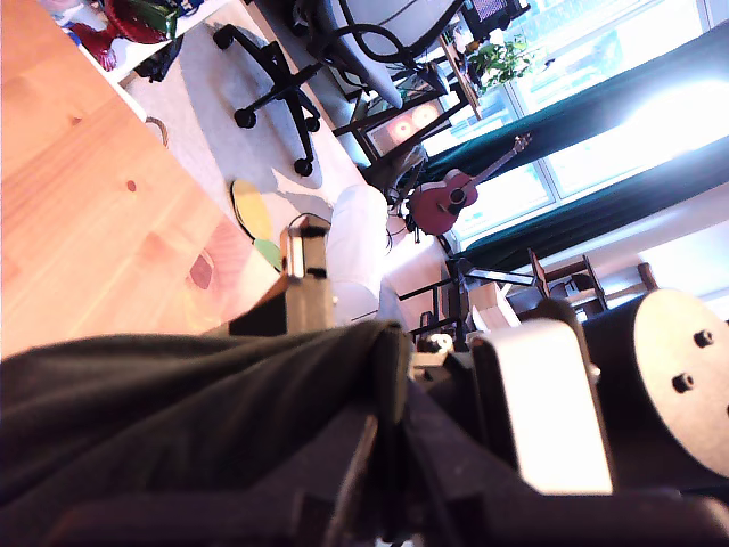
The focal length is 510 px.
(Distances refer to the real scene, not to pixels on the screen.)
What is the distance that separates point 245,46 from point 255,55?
0.061 m

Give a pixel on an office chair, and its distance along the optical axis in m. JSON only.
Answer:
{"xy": [280, 79], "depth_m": 2.654}

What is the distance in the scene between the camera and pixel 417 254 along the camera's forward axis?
14.253 ft

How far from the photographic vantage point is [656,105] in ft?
13.651

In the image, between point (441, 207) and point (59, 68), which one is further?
point (441, 207)

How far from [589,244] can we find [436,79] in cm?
306.7

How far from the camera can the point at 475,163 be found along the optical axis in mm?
4432

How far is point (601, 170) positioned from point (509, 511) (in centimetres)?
526.6

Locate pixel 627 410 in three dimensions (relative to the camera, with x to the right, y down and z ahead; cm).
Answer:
(6.7, 3.4, 13.8)

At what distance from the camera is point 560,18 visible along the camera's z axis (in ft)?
13.467

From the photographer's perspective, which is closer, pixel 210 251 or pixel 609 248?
pixel 210 251

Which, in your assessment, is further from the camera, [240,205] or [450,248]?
[450,248]

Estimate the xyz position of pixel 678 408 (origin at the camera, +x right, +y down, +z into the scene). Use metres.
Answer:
(0.081, 0.033, 0.139)

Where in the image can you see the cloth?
[171, 399]

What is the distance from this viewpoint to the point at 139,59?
3.778 ft

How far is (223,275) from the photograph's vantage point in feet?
1.633

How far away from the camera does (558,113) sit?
166.95 inches

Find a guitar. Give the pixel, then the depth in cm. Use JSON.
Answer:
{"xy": [444, 199], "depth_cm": 433.1}

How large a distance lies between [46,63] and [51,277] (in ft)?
0.611

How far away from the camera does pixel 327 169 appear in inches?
121.32
